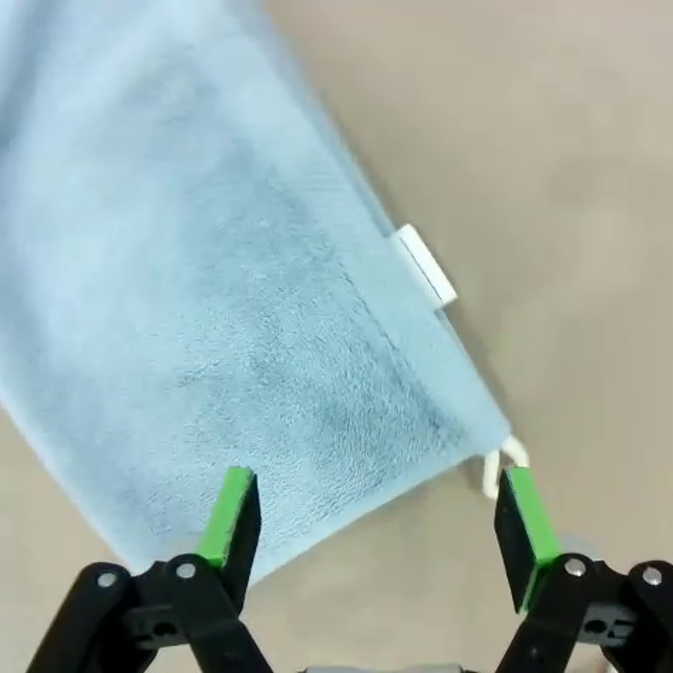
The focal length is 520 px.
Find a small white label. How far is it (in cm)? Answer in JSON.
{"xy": [416, 253], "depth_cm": 17.8}
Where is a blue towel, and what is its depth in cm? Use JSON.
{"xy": [182, 296], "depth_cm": 17.9}
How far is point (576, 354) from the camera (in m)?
0.187
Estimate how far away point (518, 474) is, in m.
0.127
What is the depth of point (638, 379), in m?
0.189
